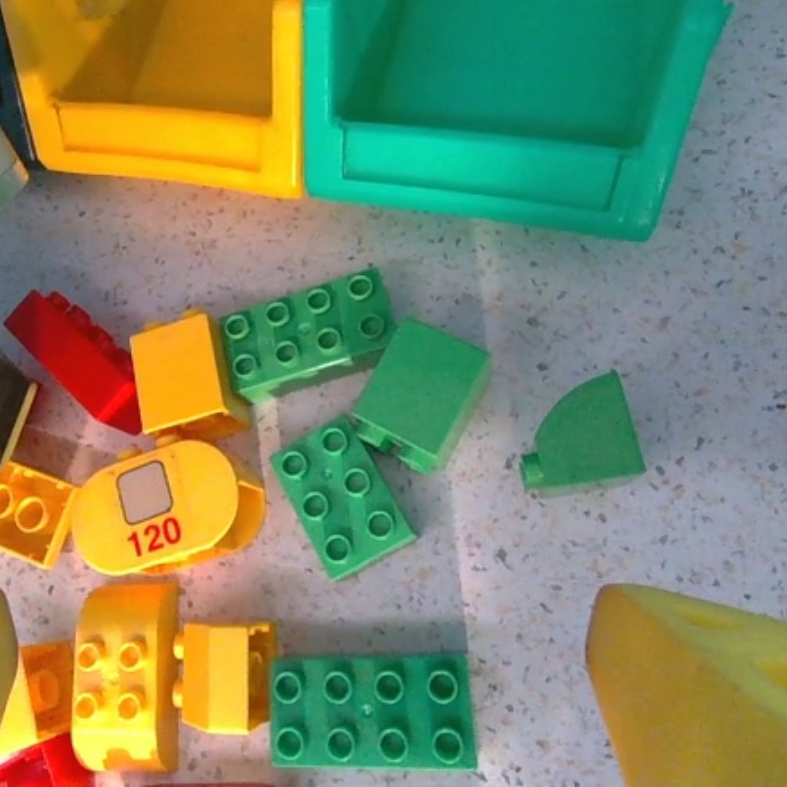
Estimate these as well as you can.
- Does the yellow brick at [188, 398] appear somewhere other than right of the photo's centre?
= yes
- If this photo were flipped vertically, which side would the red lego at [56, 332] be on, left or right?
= left
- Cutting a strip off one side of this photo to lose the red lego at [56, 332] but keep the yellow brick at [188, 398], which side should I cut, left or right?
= left
